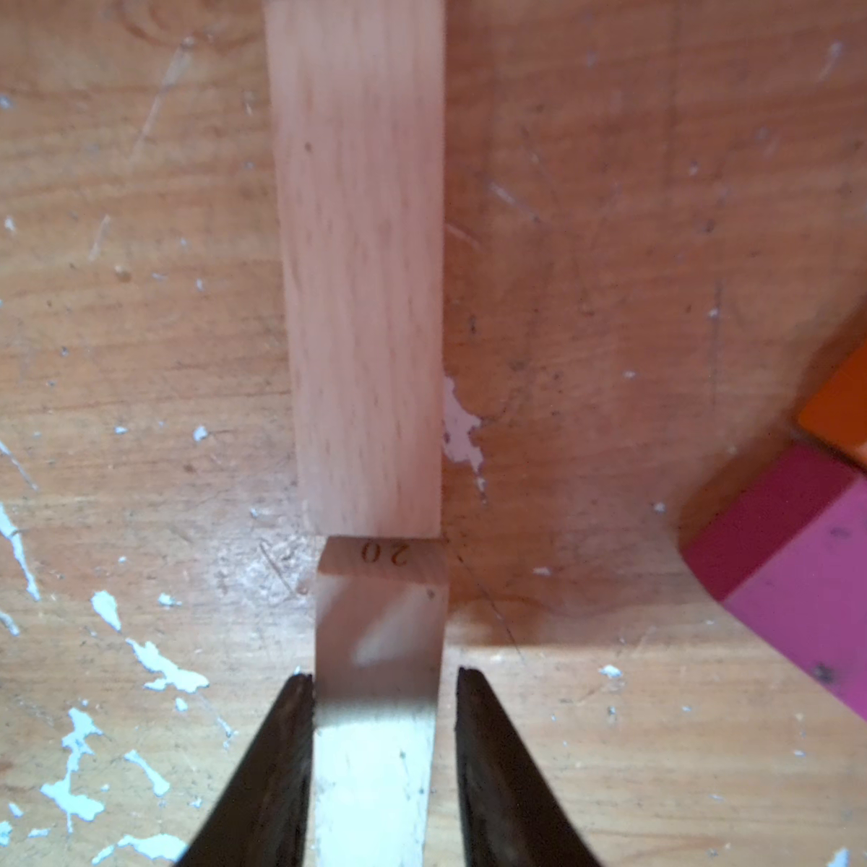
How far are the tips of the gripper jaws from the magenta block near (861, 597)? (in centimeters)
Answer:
8.3 cm
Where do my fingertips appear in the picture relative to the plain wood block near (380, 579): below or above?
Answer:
below
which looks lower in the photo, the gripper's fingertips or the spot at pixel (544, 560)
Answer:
the gripper's fingertips
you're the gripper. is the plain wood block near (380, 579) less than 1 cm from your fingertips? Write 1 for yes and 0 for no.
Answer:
0
